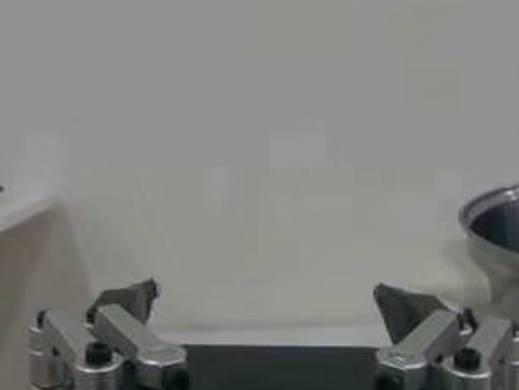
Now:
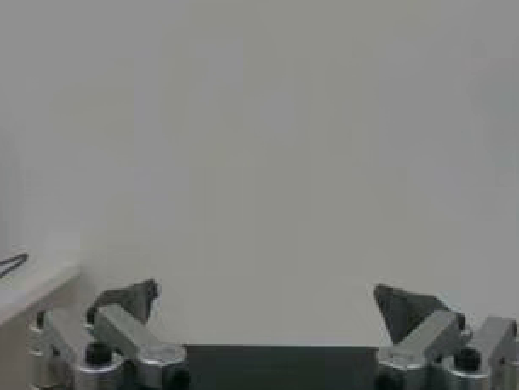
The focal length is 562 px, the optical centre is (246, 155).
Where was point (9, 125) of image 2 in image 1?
out of view
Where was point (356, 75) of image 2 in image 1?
[324, 24]
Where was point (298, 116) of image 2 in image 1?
[267, 62]
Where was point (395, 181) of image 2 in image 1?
[357, 128]
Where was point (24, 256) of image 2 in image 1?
out of view
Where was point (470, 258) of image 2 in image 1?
[423, 204]
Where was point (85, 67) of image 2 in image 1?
[62, 6]
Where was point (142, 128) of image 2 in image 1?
[116, 69]
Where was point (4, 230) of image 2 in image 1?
out of view
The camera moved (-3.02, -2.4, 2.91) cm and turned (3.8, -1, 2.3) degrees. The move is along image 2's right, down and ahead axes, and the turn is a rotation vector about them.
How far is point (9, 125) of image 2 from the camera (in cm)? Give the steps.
Same point in image 1: out of view, so can't triangulate
Estimated depth ≈ 79.6 cm
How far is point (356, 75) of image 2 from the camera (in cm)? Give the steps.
Same point in image 1: (324, 24)
Lens distortion: small
Without the rotation = (324, 24) rotated by (-3.8, 1, -2.3) degrees = (328, 59)
Parallax in x = 328 − 356 = -28 px
Pixels from centre = 328 − 246 = 82 px
Depth = (focal length × move right − pixels from centre × move ahead) ÷ parallax = (562 × (-3.02) − 82 × 2.91) ÷ (-28) = (-1697.24 − 238.62) ÷ (-28) = -1935.86 ÷ (-28) = 69.1 cm
